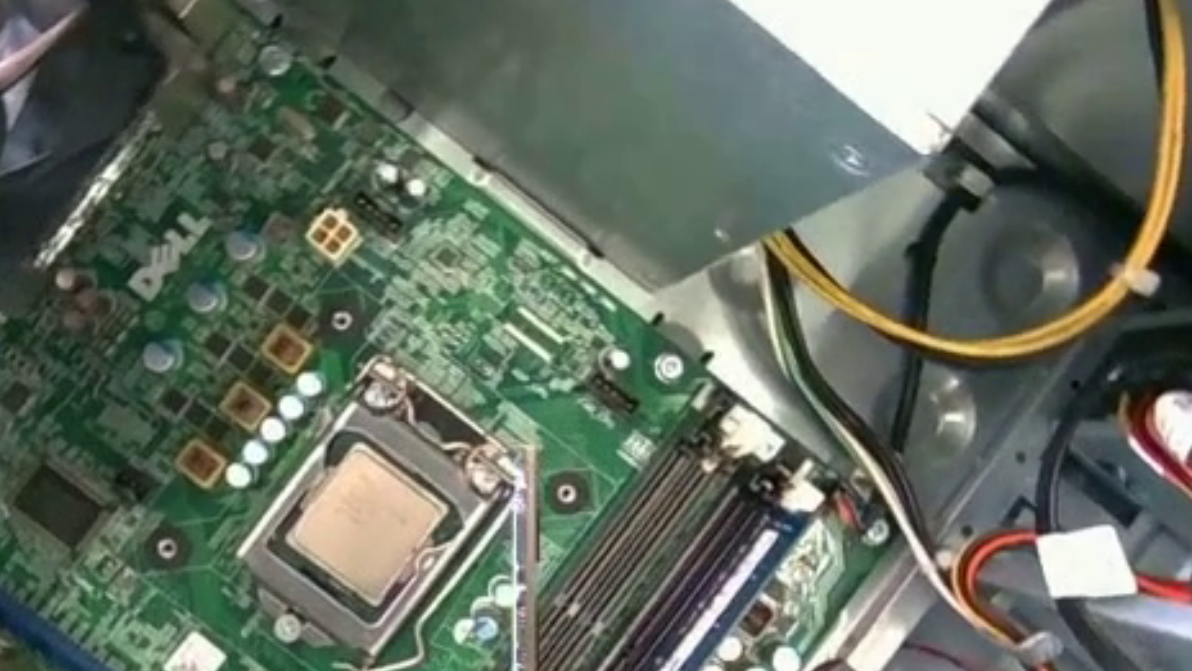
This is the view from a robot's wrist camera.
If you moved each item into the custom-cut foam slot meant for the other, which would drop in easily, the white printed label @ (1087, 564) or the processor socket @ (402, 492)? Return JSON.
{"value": "the white printed label"}
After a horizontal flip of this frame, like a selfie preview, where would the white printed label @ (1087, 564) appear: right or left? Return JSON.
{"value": "left"}
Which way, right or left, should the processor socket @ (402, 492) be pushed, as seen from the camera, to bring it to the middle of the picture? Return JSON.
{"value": "right"}
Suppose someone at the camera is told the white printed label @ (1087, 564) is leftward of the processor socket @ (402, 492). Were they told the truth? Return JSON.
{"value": "no"}
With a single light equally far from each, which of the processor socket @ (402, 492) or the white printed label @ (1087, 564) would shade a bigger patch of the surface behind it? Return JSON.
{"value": "the processor socket"}
